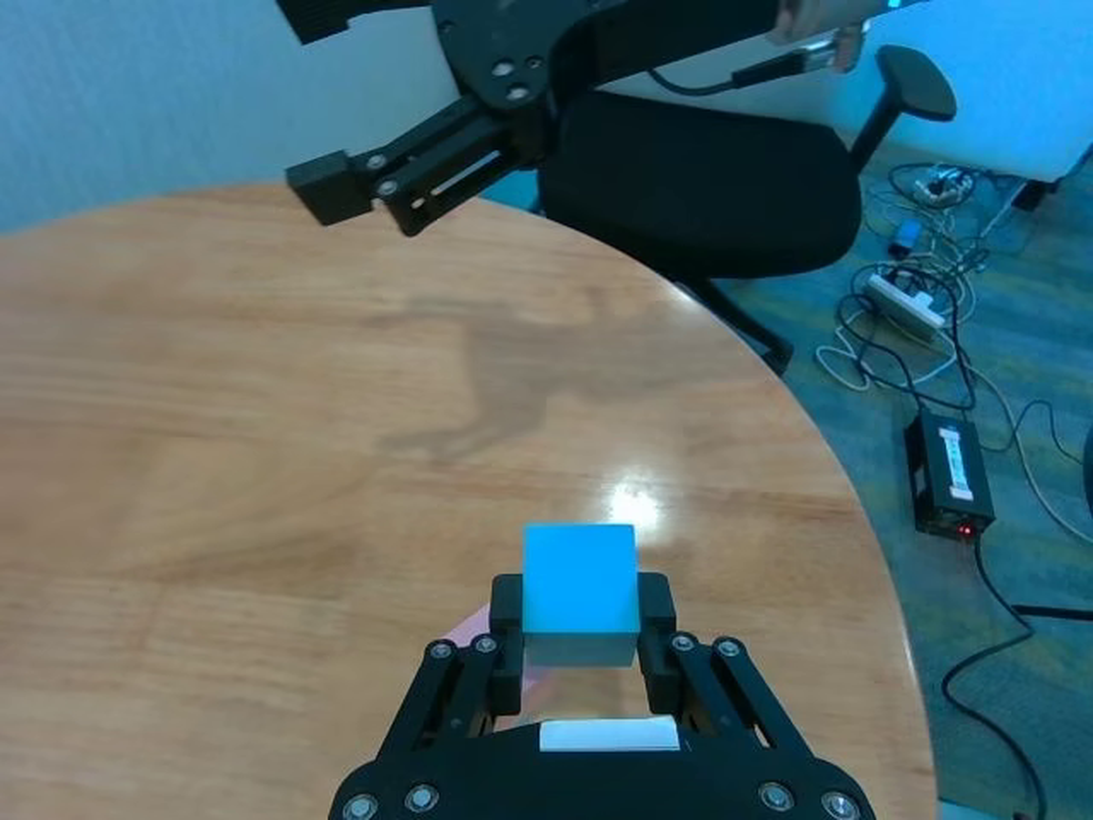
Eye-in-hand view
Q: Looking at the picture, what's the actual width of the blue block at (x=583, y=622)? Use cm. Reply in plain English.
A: About 2.8 cm across.
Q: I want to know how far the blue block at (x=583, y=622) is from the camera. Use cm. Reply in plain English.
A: 16.5 cm.
